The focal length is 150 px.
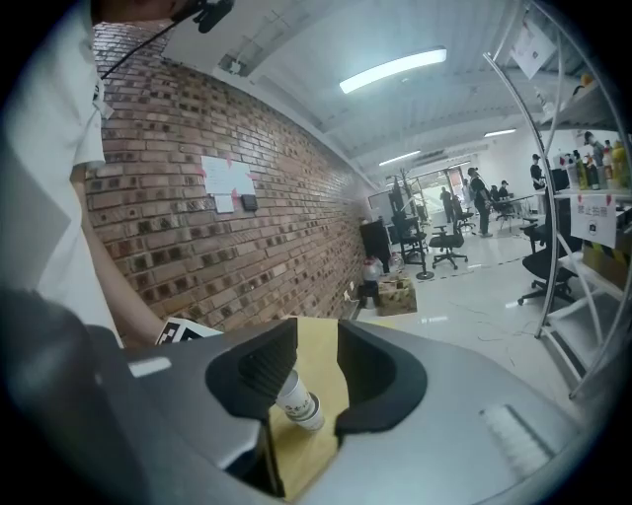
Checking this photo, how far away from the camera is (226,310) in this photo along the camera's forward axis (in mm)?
563

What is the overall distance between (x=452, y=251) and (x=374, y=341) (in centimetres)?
321.1

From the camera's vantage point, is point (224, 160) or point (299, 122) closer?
point (224, 160)

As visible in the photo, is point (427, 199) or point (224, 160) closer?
point (224, 160)

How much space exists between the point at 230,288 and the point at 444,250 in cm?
330.4

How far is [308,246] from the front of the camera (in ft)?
3.881

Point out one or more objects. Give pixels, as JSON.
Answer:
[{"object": "cup", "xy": [297, 400]}]

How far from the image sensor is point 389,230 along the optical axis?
3.318 m

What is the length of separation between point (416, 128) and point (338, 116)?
1949 millimetres

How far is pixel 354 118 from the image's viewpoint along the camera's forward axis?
1.917 m

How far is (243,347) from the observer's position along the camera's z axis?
2.46 inches

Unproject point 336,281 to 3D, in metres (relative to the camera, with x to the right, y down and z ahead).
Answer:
(0.188, 0.357, 1.455)

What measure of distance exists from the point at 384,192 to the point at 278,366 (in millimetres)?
4094

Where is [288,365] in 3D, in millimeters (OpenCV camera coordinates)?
(-22, 90, 94)

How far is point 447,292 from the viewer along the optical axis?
4.729 feet

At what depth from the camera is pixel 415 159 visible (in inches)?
148.21

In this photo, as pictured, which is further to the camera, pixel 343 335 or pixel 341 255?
pixel 341 255

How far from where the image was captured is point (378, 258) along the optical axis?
2413mm
